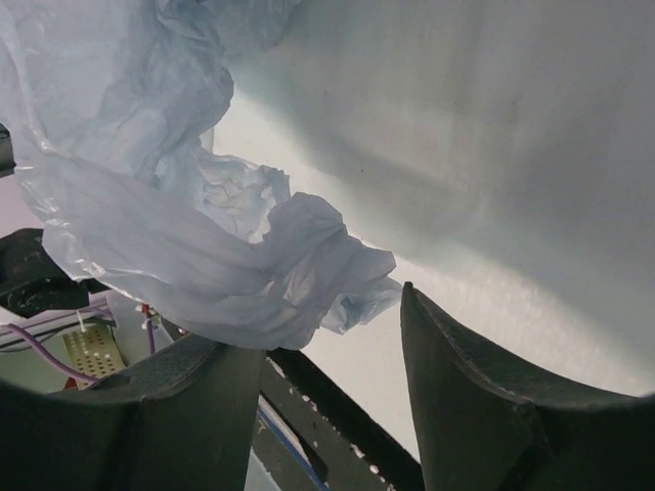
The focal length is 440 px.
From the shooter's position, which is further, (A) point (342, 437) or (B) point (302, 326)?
(A) point (342, 437)

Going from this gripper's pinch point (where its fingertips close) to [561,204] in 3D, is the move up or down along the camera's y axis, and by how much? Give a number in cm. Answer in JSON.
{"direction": "up", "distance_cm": 3.0}

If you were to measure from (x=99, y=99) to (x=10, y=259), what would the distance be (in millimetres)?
413

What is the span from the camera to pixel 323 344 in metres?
0.267

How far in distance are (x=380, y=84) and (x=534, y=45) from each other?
2.63 inches

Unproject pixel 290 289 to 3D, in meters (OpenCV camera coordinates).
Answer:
(-0.011, 0.013, 0.127)

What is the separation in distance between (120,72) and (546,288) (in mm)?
153

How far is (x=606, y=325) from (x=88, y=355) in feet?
3.043

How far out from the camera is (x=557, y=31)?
12.4 centimetres

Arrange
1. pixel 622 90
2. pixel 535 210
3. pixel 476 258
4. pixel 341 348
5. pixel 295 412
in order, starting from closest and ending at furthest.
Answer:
pixel 622 90, pixel 535 210, pixel 476 258, pixel 341 348, pixel 295 412

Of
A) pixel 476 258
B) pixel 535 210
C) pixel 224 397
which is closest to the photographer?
pixel 224 397

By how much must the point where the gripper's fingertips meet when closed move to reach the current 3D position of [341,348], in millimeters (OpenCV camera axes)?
(6, 42, 103)

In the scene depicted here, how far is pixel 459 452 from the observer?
0.082 meters

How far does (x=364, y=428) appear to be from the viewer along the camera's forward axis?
25.6cm

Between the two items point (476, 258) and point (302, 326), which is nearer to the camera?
point (302, 326)

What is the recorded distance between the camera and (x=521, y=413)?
0.179ft

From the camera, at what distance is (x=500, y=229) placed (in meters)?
0.153

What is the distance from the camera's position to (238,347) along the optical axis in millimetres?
106

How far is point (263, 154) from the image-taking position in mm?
272

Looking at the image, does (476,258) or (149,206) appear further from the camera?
(476,258)

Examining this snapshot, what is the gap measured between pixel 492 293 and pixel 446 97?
0.074 meters

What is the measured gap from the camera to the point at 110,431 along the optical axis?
4.7 centimetres

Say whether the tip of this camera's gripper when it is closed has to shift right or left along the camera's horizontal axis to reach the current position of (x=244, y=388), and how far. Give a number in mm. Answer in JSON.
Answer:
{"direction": "left", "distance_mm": 23}

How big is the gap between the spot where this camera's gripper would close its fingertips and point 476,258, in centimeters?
5.7

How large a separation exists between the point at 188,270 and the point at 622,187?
120 millimetres

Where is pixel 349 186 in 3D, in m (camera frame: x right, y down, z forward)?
(0.011, -0.028, 0.213)

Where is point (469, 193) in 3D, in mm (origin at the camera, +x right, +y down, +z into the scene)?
(52, -19, 160)
